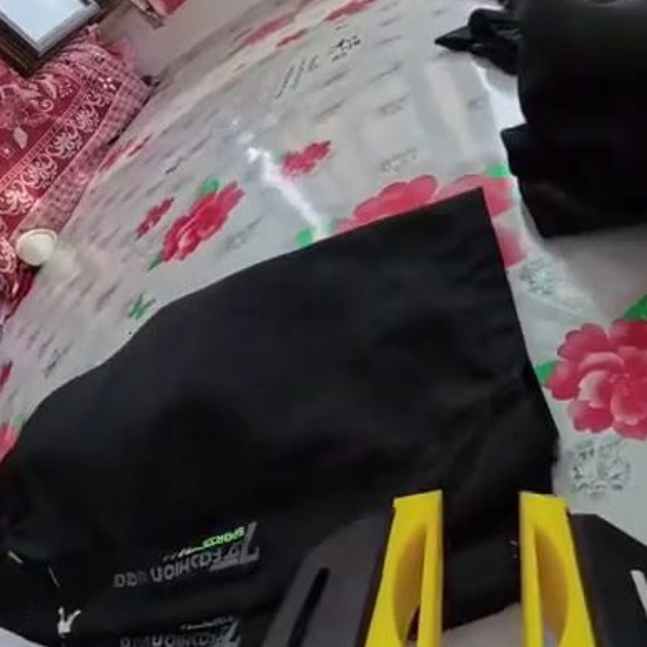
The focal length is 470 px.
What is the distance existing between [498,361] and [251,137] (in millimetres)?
686

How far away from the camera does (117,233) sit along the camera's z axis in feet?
3.163

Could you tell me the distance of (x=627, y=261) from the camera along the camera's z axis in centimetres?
29.2

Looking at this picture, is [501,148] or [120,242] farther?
[120,242]

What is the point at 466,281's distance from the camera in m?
0.343

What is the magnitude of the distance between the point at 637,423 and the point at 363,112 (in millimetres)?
570

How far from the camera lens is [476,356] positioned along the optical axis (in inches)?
11.72

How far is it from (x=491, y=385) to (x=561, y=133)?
7.16 inches

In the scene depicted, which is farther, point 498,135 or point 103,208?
point 103,208

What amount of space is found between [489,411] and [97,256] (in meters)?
0.917

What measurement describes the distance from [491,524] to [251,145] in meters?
0.736

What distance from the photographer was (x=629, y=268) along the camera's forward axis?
0.287 meters

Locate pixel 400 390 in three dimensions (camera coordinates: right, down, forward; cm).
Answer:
(5.0, 4.3, 30.8)

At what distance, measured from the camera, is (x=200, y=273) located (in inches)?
23.78

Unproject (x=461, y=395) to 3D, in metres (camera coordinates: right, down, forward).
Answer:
(0.086, 0.043, 0.286)

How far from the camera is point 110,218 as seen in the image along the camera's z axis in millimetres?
1078

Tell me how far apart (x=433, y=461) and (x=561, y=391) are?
0.091 meters

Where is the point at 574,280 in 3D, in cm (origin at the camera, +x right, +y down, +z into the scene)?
(17.0, -4.0, 30.5)

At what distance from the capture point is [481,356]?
0.296 meters

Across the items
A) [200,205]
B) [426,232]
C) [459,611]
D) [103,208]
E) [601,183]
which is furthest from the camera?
[103,208]

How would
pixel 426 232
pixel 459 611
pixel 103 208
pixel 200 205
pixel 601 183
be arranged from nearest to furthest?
pixel 459 611, pixel 601 183, pixel 426 232, pixel 200 205, pixel 103 208

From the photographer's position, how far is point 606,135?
0.860 ft
